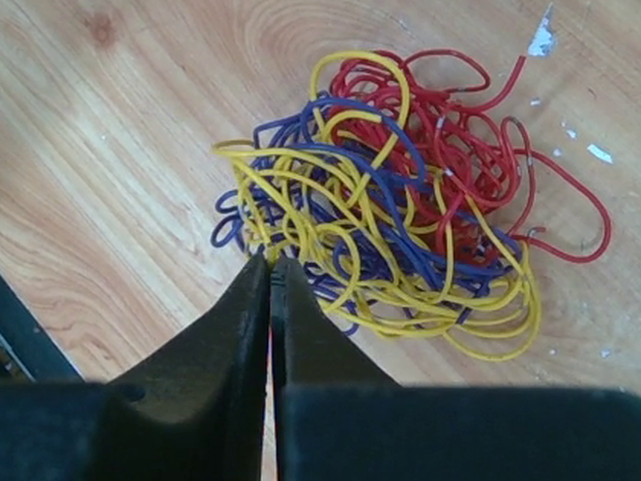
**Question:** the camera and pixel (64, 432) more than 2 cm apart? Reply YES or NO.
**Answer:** YES

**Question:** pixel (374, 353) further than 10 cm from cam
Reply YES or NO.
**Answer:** YES

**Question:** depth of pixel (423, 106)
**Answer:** about 20.2 cm

